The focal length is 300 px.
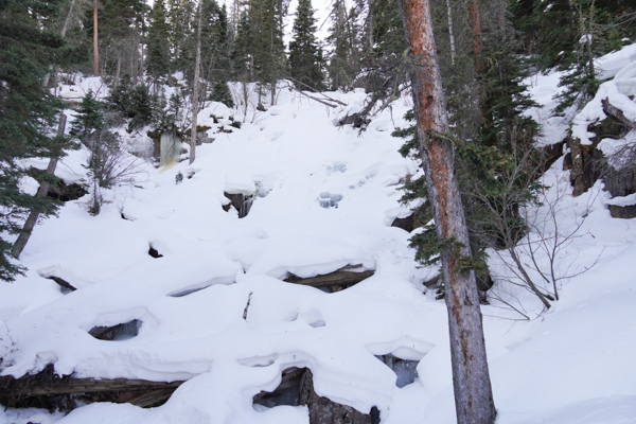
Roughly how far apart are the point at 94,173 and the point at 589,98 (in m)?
17.8

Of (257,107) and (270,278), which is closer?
(270,278)

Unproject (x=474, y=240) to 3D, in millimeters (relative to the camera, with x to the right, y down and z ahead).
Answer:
(3448, 620, 6715)

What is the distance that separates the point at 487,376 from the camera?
339 cm

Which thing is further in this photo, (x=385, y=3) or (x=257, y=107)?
(x=257, y=107)

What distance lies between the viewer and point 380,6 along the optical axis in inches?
159

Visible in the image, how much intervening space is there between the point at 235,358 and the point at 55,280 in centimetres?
747

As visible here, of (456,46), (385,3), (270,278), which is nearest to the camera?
(385,3)

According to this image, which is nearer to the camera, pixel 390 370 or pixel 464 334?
pixel 464 334

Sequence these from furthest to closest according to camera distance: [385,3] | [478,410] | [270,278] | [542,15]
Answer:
1. [542,15]
2. [270,278]
3. [385,3]
4. [478,410]

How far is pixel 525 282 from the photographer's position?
6.64 meters

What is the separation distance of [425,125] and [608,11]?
1641 centimetres

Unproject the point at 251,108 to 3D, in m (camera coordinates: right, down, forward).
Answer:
(-5.99, -9.35, 27.53)

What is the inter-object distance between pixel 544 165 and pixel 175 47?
3301 centimetres

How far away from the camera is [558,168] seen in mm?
9820

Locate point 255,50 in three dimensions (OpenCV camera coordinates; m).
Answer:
(-5.77, -15.05, 28.34)

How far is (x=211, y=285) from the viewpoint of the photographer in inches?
301

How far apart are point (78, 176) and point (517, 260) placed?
15.9 m

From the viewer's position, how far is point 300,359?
5.50 meters

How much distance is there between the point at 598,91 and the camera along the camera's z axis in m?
8.73

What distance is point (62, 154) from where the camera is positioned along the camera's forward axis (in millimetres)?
7910

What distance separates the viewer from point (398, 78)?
3391 mm

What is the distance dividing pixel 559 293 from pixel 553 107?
9125 millimetres
